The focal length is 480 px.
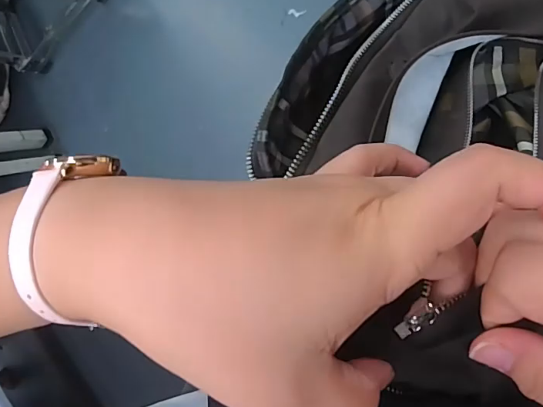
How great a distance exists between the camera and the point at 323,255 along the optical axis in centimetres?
11.2

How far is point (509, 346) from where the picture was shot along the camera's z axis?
12.8 centimetres

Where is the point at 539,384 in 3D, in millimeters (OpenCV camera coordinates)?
(81, 57, 122)

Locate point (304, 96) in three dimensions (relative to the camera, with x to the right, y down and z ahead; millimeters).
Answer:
(20, -67, 290)

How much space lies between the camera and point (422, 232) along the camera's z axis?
0.113 metres

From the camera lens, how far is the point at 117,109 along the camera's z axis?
1.226m

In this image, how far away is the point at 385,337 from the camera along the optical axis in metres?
0.148

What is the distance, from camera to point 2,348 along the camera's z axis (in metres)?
1.627

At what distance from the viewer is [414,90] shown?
227mm

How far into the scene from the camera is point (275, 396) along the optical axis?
0.113 metres

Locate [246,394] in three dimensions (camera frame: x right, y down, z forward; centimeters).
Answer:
(-0.7, 4.8, 11.3)

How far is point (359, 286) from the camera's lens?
11.2 cm
